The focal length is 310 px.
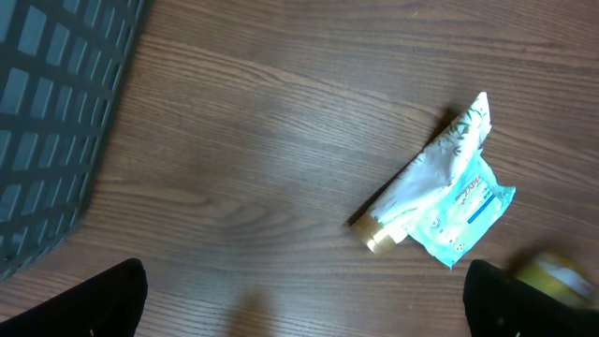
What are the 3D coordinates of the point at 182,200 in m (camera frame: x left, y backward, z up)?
(0.135, -0.347, -0.036)

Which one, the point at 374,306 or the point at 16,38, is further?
the point at 374,306

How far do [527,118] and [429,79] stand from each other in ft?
0.46

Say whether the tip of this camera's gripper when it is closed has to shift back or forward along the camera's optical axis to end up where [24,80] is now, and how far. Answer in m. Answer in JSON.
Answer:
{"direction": "forward", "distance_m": 0.084}

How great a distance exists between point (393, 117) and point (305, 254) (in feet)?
0.64

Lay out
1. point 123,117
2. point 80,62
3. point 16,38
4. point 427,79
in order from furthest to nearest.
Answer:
point 427,79
point 123,117
point 80,62
point 16,38

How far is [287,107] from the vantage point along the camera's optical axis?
1.157 ft

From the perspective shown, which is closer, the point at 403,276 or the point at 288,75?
the point at 288,75

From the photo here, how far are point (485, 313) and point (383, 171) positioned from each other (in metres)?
0.29

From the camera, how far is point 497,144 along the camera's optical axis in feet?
1.24

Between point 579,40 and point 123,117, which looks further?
point 579,40

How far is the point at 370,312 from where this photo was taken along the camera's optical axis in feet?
1.22

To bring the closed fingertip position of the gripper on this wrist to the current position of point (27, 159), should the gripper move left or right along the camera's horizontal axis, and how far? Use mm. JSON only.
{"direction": "left", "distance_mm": 187}

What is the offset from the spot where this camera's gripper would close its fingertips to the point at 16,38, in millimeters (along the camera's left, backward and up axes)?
(153, -68, 105)

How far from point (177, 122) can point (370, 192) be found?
23.8 cm

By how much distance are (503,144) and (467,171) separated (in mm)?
82

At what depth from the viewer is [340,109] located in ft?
1.18

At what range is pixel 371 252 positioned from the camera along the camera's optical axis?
0.37 m

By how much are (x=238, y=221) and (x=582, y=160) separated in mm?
444

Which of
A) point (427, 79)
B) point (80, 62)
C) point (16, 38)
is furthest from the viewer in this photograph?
point (427, 79)

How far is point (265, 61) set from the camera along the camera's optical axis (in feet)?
1.14

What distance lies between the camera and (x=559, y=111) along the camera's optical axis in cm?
38.3

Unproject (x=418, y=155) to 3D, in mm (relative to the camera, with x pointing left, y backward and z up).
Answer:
(-142, -366, 16)

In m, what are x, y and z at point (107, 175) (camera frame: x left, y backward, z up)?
(0.218, -0.339, -0.007)

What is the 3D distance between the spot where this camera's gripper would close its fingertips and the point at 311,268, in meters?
0.28

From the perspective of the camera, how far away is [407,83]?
1.194 feet

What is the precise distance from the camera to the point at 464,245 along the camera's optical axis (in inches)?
13.81
